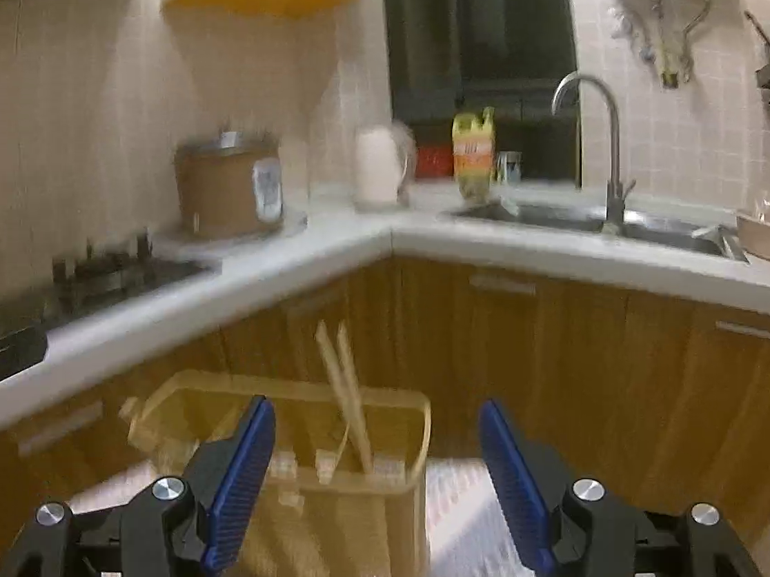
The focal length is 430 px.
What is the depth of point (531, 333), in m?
0.822
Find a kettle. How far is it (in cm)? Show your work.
Location: (383, 149)
Edges: (353, 166), (413, 166)
Span in the image = 413 - 353 = 60 px
Real span ≈ 16.8 cm
Distance from the camera = focal length × real span / span in the image = 430 × 16.8 / 60 = 120.4 cm
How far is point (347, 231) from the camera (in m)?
0.922
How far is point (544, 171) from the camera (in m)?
1.278
